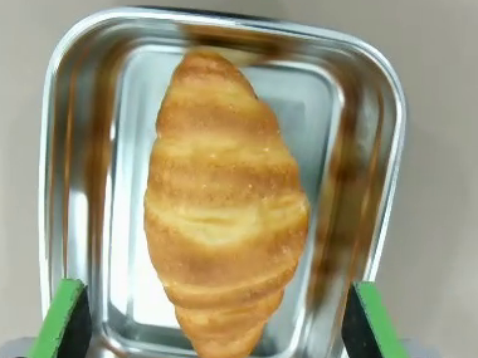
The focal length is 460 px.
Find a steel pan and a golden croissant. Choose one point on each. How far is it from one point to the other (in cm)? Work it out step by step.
Steel pan: pixel (57, 221), depth ~ 17.3 cm
Golden croissant: pixel (224, 202), depth ~ 16.7 cm
Gap in the image plane ~ 6.8 cm
Depth gap = 17.3 - 16.7 = 0.6 cm
Distance = sqrt(gap in the image plane**2 + depth gap**2) = sqrt(6.8**2 + 0.6**2) = 6.8 cm
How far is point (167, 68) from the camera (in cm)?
19.9
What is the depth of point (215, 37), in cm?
17.1
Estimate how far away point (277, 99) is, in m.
0.20
